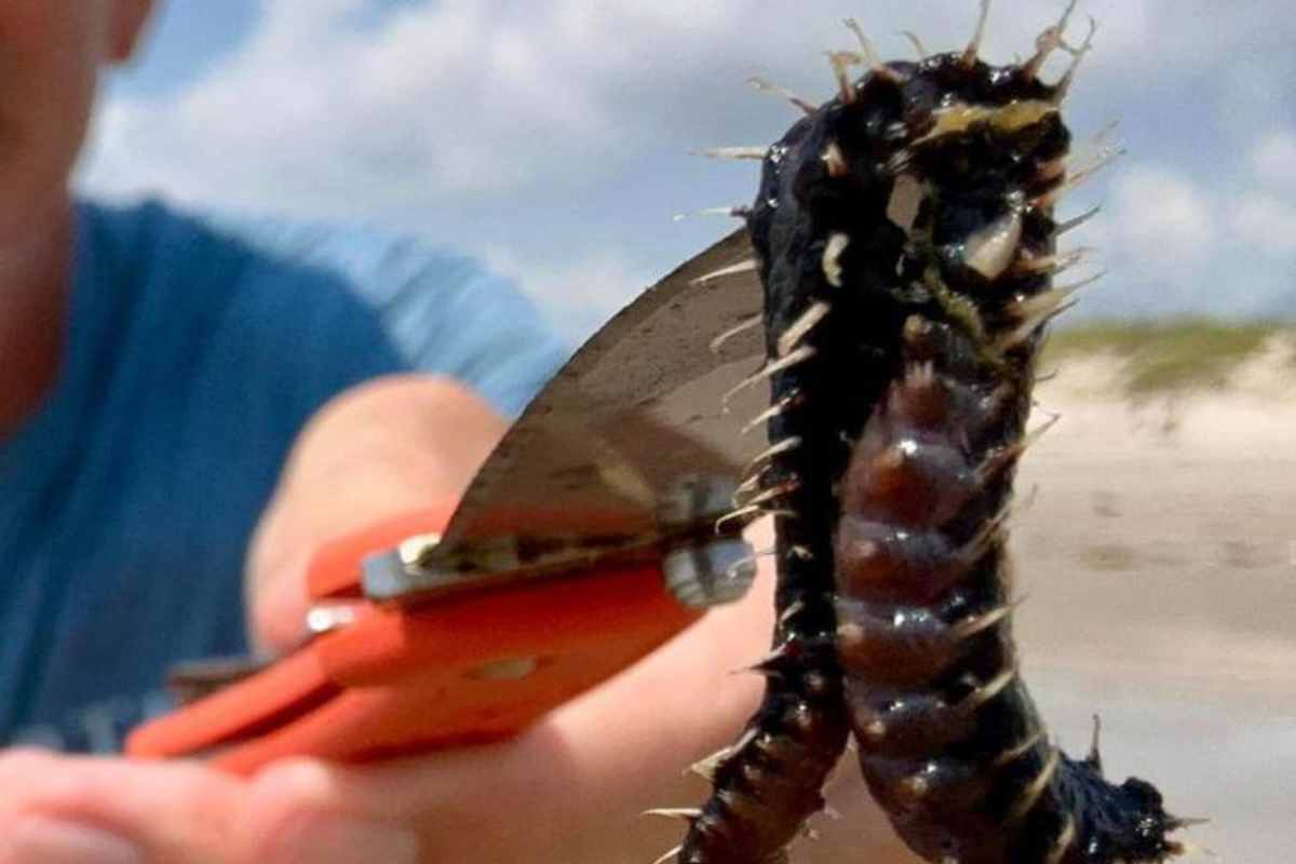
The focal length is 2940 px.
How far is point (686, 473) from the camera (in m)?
0.397
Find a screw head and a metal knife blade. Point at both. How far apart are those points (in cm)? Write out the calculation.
Screw head: at (711, 571), depth ≈ 40.5 cm
Metal knife blade: at (613, 441), depth ≈ 38.0 cm
Offset in the image plane ≈ 2.2 cm
Depth offset = 40.5 − 38.0 = 2.5 cm
Distance = √(offset in the image plane² + depth offset²) = √(2.2² + 2.5²) = 3.3 cm
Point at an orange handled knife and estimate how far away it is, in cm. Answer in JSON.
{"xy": [521, 553], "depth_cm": 40.2}
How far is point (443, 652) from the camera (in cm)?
40.7
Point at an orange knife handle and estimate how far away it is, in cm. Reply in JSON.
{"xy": [422, 666], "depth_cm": 41.1}
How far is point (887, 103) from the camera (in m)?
0.314
